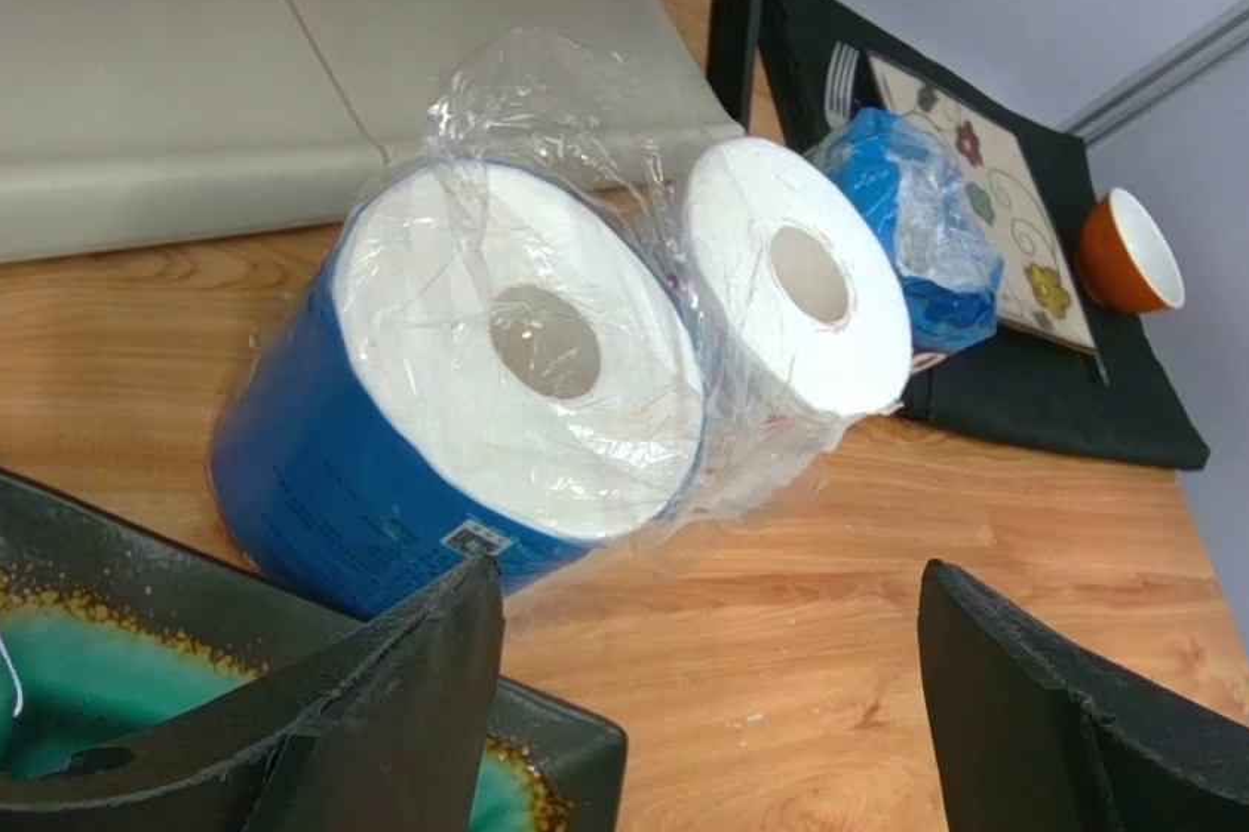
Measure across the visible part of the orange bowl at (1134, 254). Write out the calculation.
Real size ≈ 10.6 cm
Edges: (1101, 197), (1145, 314)
Apparent size = √((1145 - 1101)² + (314 - 197)²) = 125 px
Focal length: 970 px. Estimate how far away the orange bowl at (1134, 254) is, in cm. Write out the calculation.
Depth = focal length · real size / apparent size = 970 · 10.6 / 125 = 82.3 cm
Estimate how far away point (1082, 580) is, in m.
0.642
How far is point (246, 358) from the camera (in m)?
0.308
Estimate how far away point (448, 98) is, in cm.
23.2
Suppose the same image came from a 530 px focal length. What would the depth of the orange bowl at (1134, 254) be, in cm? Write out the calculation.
Depth = focal length · real size / apparent size = 530 · 10.6 / 125 = 44.9 cm
